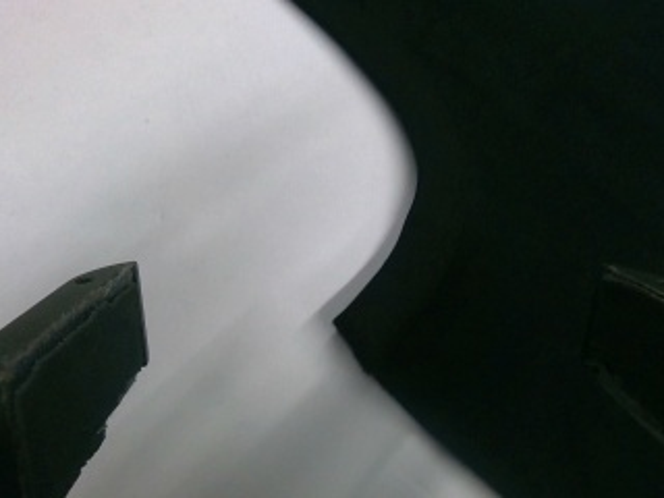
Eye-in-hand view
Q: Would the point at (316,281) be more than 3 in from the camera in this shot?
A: Yes.
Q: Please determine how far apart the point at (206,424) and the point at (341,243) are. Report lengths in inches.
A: roughly 2.5 in
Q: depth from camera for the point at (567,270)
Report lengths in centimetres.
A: The camera is 14.2 cm from the point at (567,270).
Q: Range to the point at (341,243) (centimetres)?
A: Around 14.0 cm.
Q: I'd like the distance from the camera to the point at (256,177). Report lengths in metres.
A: Looks like 0.145 m.
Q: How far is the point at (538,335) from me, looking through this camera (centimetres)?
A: About 13.4 cm.
